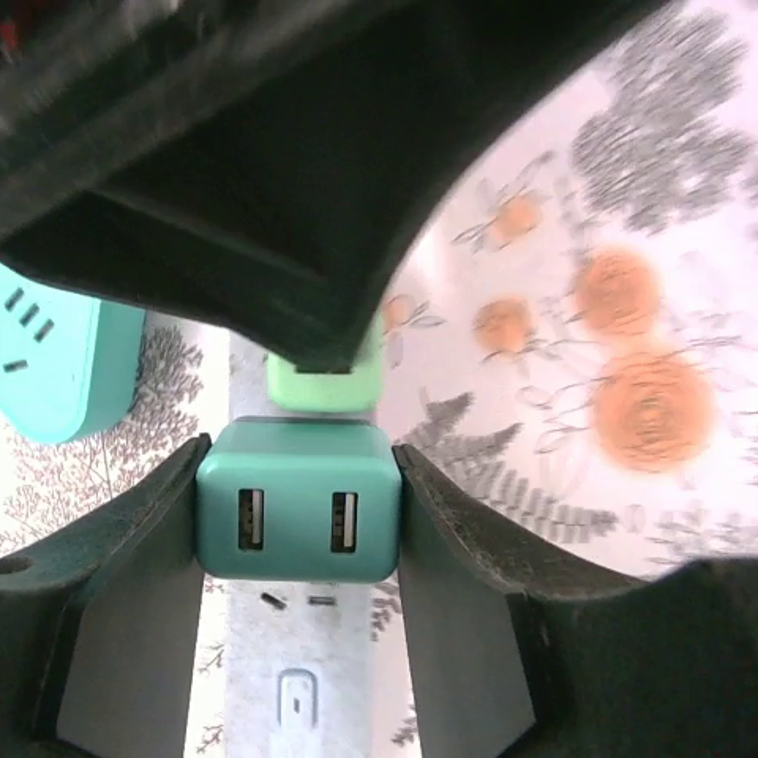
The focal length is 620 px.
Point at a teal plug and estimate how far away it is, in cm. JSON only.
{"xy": [297, 493], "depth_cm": 11.7}
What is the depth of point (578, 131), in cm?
21.1
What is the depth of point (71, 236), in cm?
8.6
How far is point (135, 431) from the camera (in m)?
0.21
